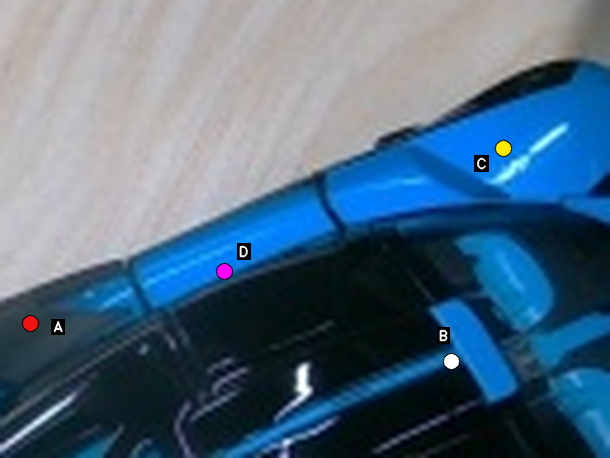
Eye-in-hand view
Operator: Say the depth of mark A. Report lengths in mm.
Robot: Roughly 98 millimetres.
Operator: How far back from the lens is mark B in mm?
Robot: Around 97 millimetres.
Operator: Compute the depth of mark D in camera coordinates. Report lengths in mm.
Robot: Estimated at 103 millimetres.
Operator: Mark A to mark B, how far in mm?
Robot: Just about 40 millimetres.
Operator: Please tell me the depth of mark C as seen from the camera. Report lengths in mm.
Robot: It's roughly 115 millimetres from the lens.
